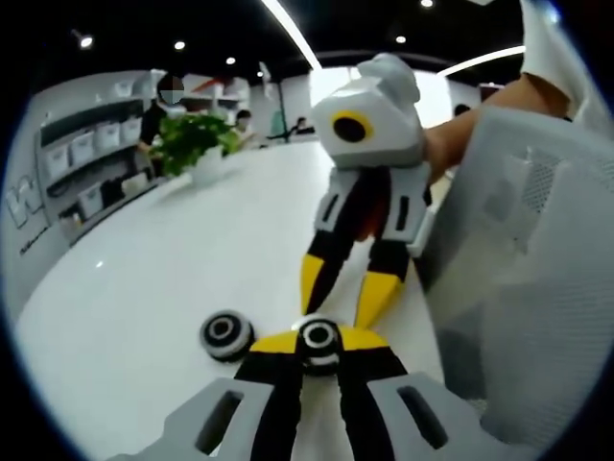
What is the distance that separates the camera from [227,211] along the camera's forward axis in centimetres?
38.1

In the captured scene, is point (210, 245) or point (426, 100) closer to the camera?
point (210, 245)

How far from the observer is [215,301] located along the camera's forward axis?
0.179 meters

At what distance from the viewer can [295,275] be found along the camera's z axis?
20.4 centimetres

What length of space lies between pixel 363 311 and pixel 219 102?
411.0cm

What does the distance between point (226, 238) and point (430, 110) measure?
5.480 metres

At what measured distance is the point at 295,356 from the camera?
0.081 meters

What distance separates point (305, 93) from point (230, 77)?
1902 millimetres

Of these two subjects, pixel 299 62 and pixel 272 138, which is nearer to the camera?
pixel 272 138

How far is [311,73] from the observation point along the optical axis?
12.699ft

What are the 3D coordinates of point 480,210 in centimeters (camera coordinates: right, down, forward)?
(15.5, -2.3, 14.2)

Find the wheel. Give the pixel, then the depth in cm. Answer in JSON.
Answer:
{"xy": [318, 344], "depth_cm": 11.2}

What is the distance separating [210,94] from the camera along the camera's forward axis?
2440 mm

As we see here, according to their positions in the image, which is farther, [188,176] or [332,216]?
[188,176]

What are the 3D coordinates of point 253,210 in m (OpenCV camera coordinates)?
(-0.110, -0.047, 0.365)

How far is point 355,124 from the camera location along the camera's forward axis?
11.3 centimetres

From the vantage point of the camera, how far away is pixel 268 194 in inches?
17.41

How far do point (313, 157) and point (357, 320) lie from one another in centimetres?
80.4
